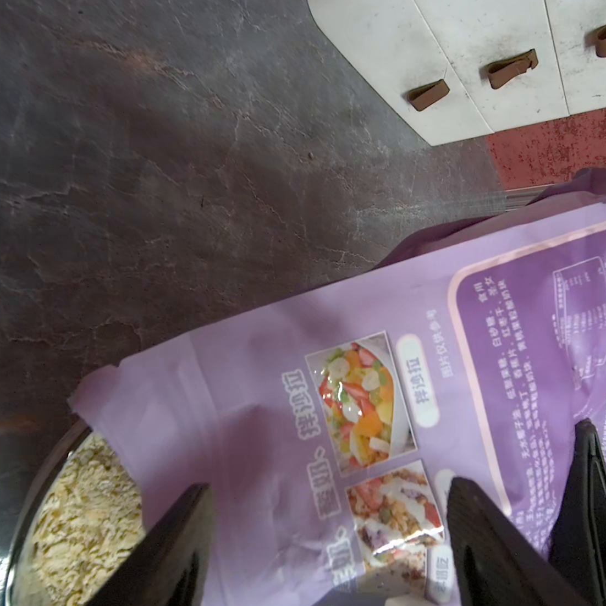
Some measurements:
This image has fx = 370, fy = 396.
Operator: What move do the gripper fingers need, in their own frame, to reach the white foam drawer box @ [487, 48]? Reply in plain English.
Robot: 12.8 cm to the right, 11.6 cm up and 29.2 cm forward to reach the white foam drawer box @ [487, 48].
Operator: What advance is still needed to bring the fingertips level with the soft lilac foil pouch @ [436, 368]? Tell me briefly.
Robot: Something like 3.6 cm.
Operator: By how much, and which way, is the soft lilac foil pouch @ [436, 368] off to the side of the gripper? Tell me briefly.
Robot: Best guess: 3.5 cm to the right.
